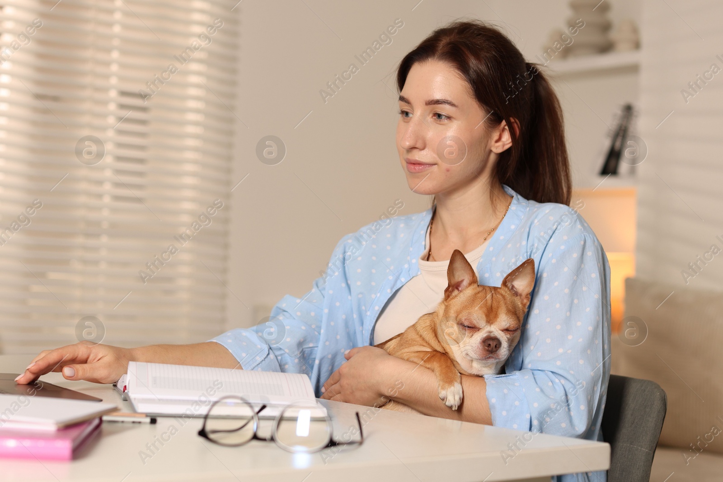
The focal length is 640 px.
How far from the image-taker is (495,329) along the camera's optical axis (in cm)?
107

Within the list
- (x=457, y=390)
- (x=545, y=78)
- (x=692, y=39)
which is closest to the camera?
(x=457, y=390)

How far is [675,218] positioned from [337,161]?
1.51 m

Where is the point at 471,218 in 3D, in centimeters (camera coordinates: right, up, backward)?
(24, 5, -140)

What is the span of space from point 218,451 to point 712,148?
2331mm

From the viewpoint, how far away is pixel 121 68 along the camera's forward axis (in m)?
2.60

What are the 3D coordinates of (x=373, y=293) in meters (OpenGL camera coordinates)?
(0.03, -0.11, -1.40)

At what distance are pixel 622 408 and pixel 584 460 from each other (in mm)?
433

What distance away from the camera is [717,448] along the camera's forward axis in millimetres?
1902

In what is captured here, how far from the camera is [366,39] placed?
10.6 feet

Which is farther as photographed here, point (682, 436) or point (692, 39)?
point (692, 39)

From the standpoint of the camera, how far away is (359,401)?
1.16 meters

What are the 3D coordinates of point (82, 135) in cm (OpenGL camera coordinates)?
(-108, 41, -250)

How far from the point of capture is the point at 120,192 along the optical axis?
2561 millimetres

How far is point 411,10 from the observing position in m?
3.44

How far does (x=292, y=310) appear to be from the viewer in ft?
4.66

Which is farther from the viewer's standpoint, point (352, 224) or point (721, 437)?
point (352, 224)

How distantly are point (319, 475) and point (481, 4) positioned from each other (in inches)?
137

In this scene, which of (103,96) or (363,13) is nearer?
(103,96)

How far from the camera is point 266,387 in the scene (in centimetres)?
91

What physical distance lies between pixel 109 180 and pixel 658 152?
220 centimetres

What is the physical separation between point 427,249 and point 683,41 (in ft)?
5.77

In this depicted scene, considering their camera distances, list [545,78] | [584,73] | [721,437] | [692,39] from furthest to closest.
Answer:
[584,73] → [692,39] → [721,437] → [545,78]
